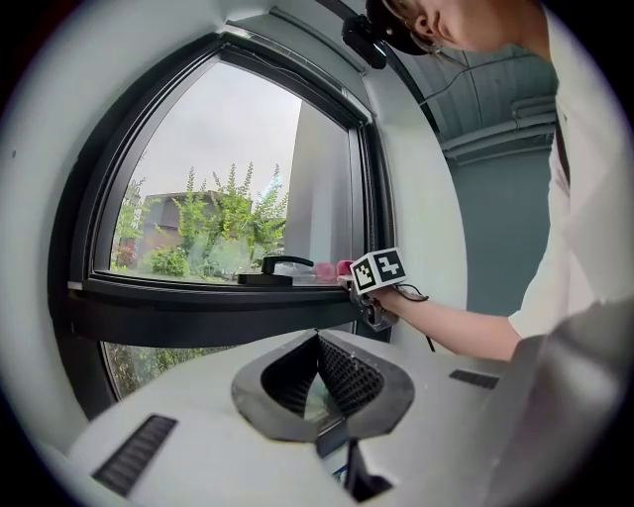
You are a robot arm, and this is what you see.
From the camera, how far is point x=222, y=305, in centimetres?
Maybe 20.4 centimetres.
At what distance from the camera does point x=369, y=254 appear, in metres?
Depth: 0.258 metres.
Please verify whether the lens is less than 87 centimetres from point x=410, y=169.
Yes.
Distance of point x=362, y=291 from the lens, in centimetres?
It's about 27.7 centimetres away.
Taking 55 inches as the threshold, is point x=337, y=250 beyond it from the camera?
No.
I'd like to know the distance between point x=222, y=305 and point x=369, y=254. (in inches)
Somewhere around 10.2 inches.
